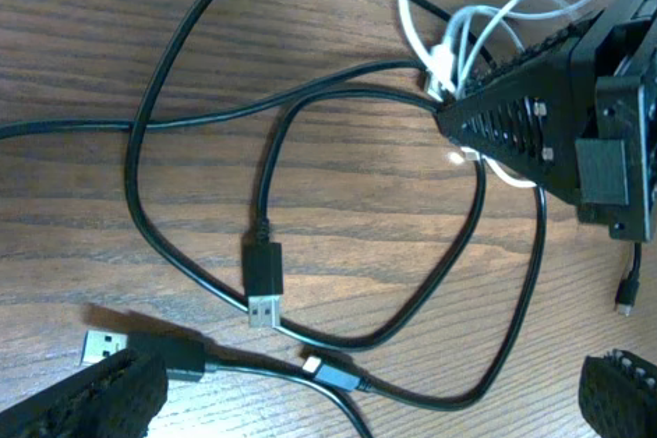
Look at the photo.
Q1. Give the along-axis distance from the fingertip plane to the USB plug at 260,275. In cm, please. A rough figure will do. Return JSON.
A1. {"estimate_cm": 8}

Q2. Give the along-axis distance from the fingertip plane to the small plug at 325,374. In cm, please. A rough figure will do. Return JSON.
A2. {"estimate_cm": 8}

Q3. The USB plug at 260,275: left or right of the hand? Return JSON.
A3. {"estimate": "left"}

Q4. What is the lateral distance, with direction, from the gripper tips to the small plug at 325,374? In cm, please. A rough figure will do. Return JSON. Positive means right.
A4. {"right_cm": -2}

